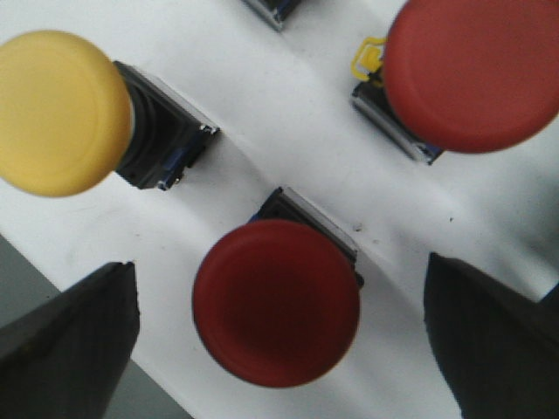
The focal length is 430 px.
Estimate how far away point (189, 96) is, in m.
0.170
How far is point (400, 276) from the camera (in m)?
0.165
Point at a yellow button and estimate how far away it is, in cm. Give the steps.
Position in the image: (65, 99)
Edges: (65, 32), (65, 195)
Span in pixels = 195 - 32 = 163 px
True span ≈ 3.6 cm
Depth = focal length × true span / span in pixels = 430 × 3.6 / 163 = 9.5 cm
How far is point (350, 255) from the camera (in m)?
0.141
